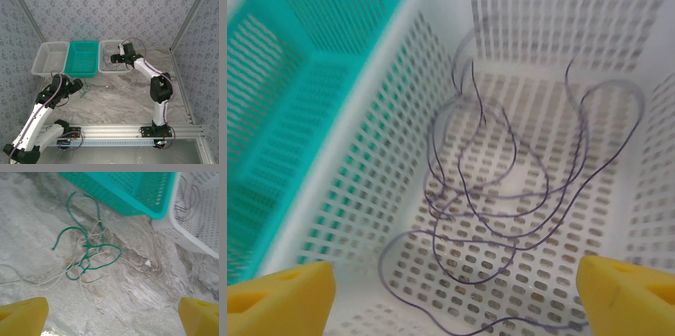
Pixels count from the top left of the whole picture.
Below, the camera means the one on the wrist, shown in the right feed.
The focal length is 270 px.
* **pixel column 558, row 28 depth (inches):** 10.2
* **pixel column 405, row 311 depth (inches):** 9.6
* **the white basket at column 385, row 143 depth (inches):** 10.1
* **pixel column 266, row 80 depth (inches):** 15.3
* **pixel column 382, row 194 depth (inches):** 10.2
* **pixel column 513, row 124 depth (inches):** 11.3
